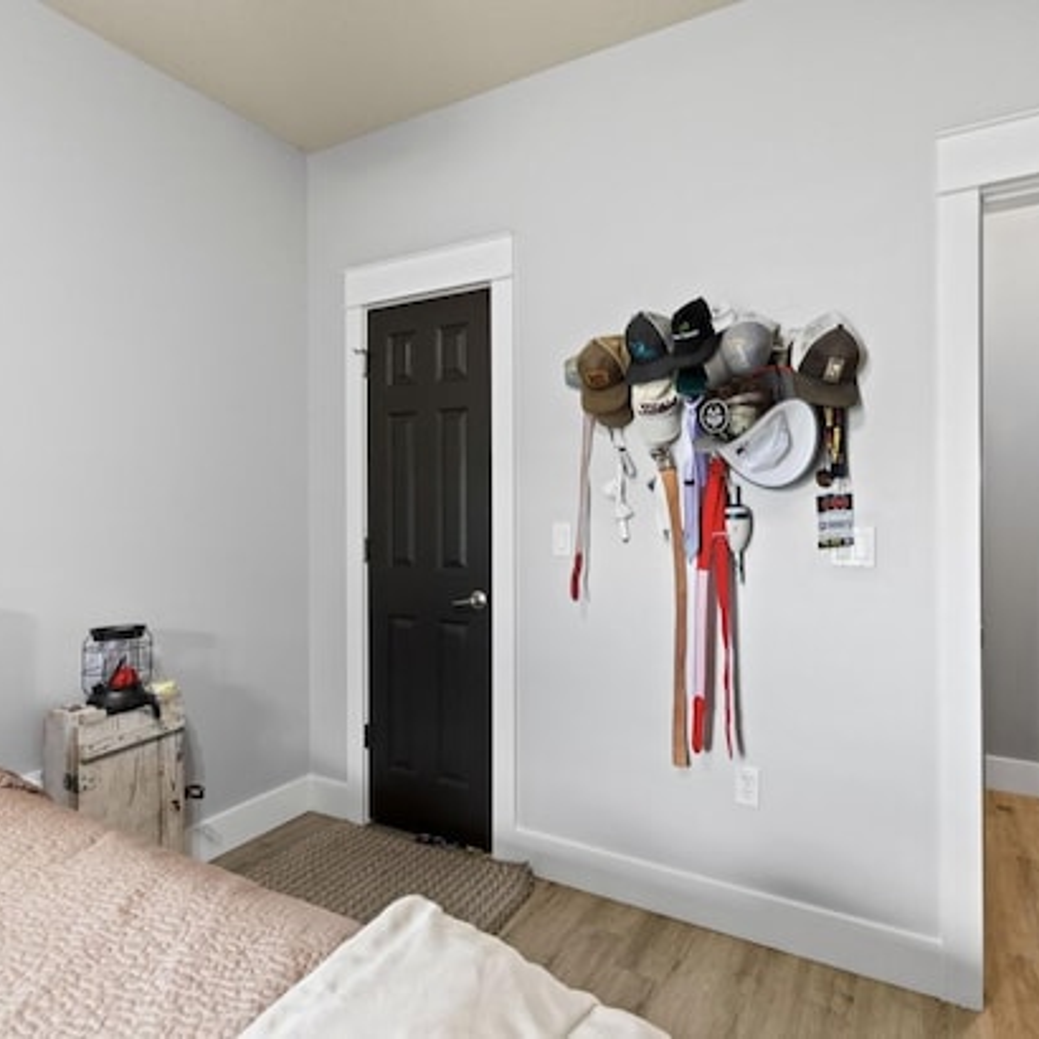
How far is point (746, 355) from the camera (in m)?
1.973
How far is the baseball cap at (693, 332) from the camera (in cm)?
204.4
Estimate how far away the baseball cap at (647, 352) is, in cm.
209.6
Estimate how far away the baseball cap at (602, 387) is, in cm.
219.8
